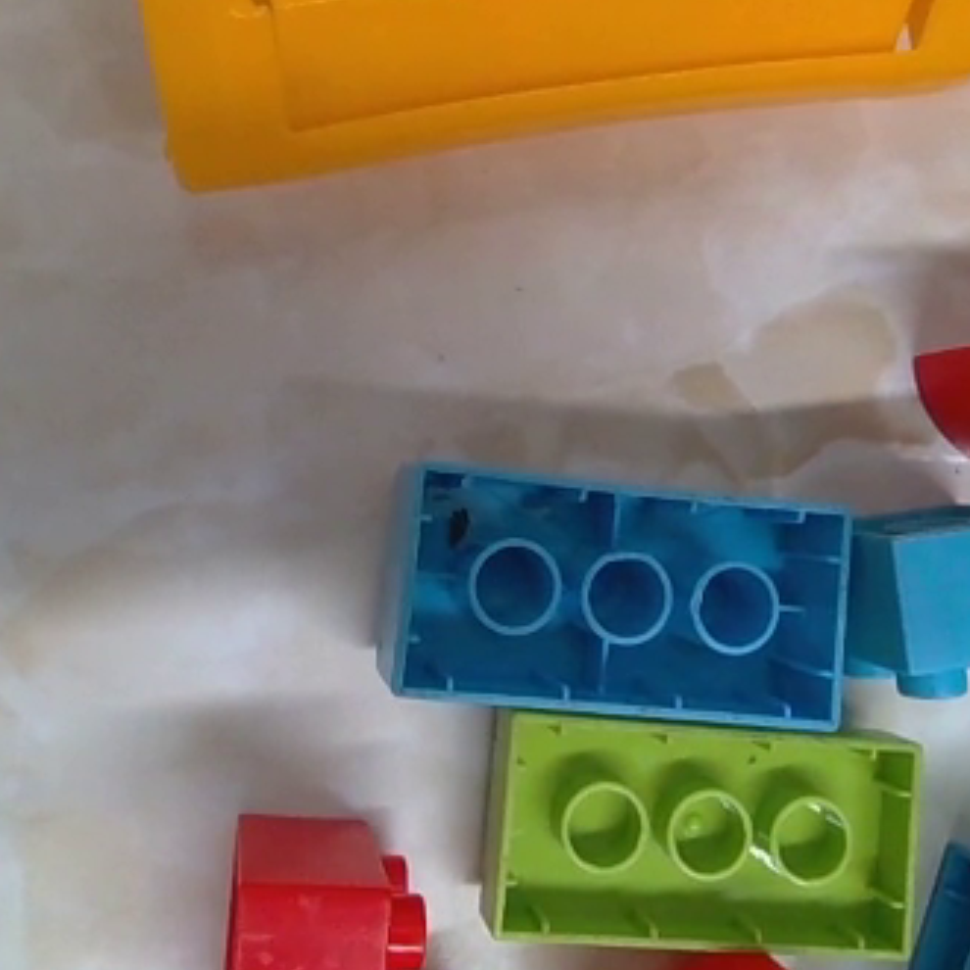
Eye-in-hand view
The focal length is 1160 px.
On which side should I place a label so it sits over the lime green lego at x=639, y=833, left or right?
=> Right
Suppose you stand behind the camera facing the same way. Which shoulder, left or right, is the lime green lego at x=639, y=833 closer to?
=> Right
